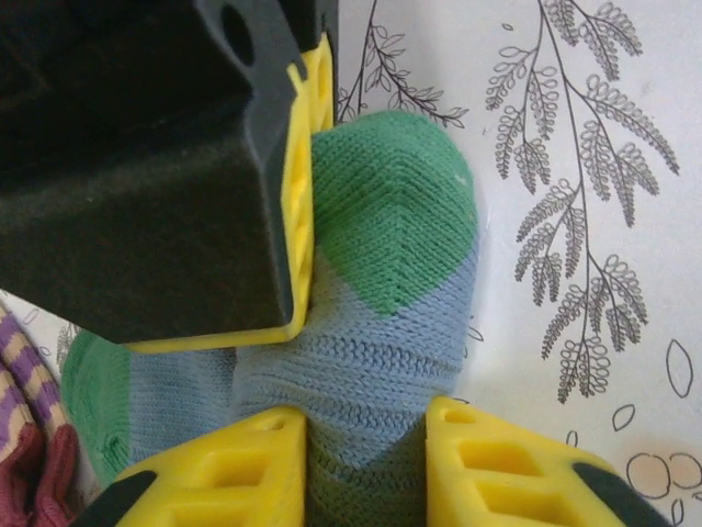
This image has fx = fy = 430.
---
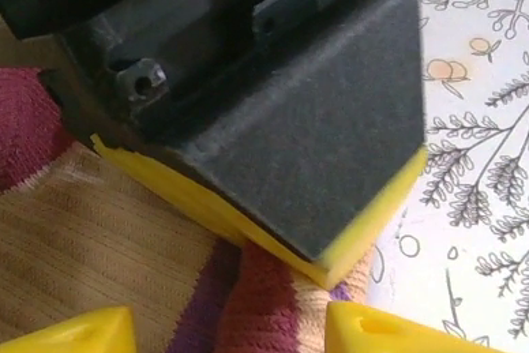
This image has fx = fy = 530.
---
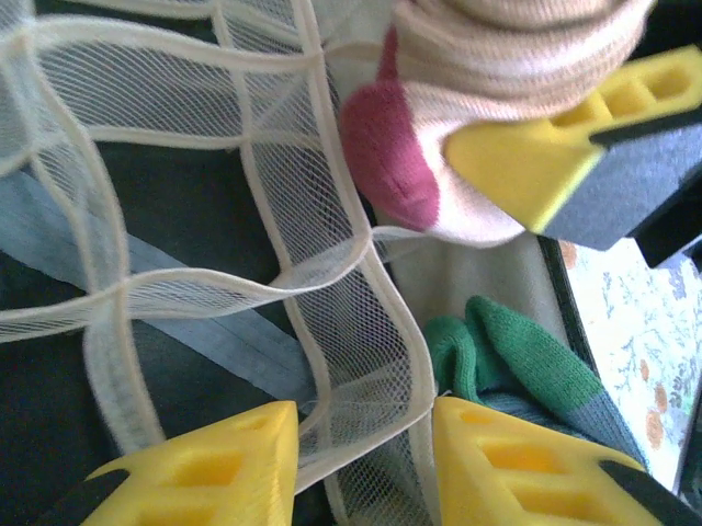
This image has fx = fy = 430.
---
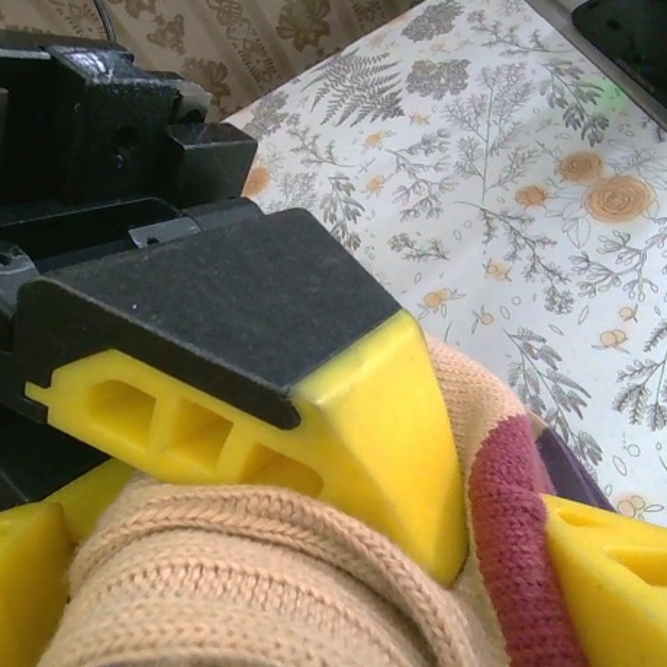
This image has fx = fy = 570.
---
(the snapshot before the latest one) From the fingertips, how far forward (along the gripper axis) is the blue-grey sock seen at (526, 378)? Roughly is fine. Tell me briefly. Close to 5 centimetres.
